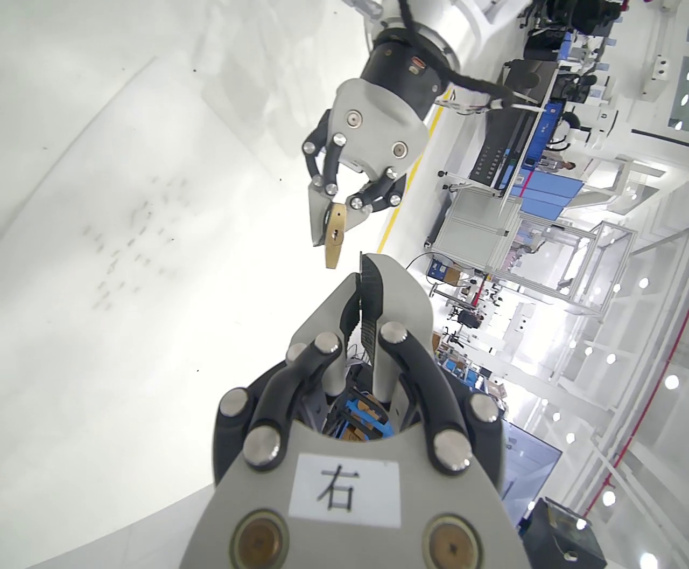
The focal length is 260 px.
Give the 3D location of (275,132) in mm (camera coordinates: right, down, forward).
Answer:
(-85, -167, 305)

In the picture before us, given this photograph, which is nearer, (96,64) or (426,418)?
(426,418)

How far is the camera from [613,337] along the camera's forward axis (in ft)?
13.983

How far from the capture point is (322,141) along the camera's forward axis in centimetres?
18.4

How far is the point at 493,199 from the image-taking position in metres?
3.120

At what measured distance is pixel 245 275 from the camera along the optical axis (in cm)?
35.2

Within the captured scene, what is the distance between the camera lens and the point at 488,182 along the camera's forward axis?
286.9cm

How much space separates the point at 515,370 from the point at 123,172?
599.2 cm

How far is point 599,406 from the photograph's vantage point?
3970 mm

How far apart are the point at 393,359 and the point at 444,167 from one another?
3.304 meters

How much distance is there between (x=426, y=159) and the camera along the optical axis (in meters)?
2.474

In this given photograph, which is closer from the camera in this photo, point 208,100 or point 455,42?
point 455,42

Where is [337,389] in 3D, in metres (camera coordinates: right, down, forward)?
(-0.003, 0.042, 0.090)

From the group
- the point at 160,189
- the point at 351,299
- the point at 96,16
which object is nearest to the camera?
the point at 351,299

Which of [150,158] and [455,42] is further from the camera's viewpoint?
[150,158]

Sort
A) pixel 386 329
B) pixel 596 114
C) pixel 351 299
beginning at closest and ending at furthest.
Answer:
pixel 386 329 → pixel 351 299 → pixel 596 114

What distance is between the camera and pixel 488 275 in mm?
3229

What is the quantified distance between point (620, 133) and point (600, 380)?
4336 millimetres

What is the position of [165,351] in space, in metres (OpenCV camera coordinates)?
(-0.219, 0.098, 0.299)

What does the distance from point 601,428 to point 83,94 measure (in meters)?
6.413

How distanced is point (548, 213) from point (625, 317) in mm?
2917

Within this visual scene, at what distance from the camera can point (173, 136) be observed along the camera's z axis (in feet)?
0.741

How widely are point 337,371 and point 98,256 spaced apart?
0.255 meters
